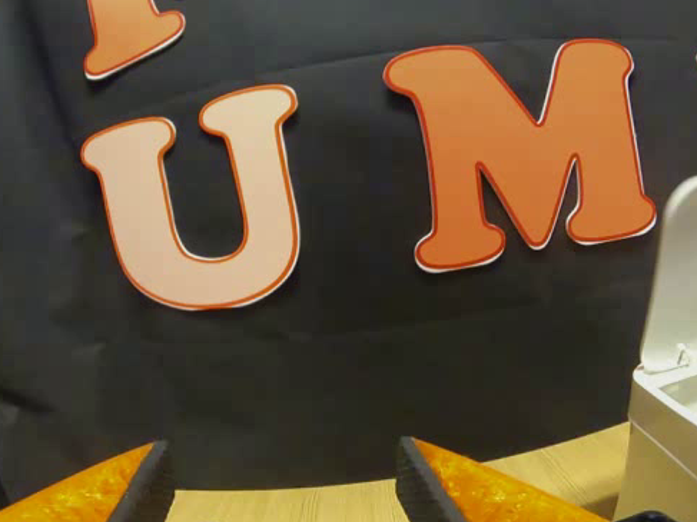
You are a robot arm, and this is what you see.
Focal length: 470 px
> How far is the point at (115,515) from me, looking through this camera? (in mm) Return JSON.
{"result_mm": 91}
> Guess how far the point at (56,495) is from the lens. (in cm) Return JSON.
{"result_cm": 9.5}
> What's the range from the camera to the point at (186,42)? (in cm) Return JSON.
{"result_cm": 54.8}
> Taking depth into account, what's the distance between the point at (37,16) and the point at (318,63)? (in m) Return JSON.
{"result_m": 0.542}
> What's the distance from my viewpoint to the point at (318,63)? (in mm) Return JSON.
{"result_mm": 528}
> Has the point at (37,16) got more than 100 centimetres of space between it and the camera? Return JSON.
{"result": false}
